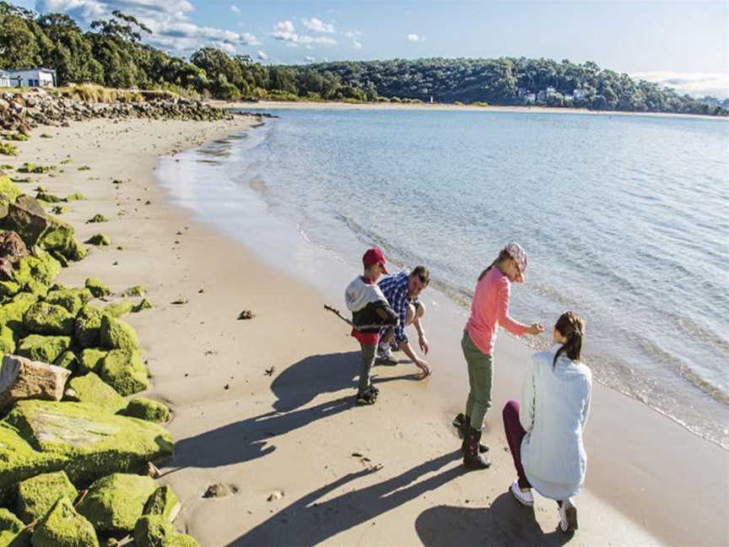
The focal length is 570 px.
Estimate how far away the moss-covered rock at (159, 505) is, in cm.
457.8
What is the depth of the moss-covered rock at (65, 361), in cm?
673.8
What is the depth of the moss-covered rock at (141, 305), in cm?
898.4
